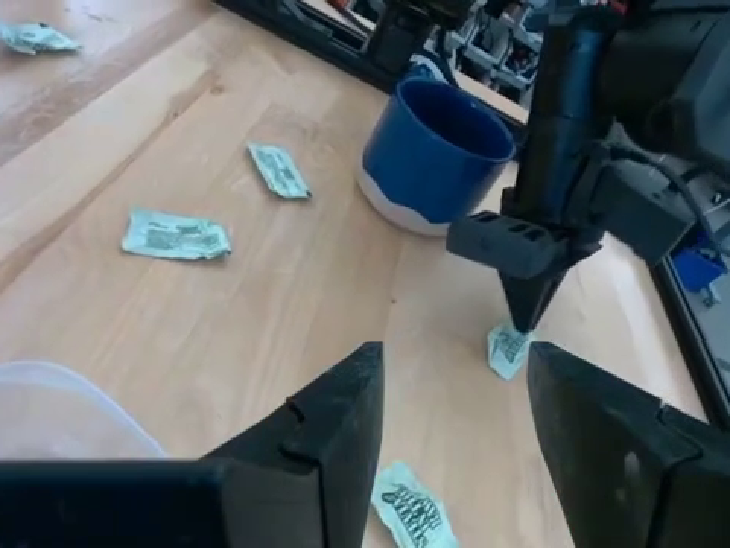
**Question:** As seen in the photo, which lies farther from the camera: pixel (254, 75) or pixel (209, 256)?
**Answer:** pixel (254, 75)

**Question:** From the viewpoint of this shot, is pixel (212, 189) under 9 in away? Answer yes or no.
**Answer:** no

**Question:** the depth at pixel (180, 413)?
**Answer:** roughly 9.1 in

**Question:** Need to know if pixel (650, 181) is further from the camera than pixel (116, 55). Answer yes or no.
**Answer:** no

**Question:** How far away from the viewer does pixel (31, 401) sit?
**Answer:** roughly 8.3 in

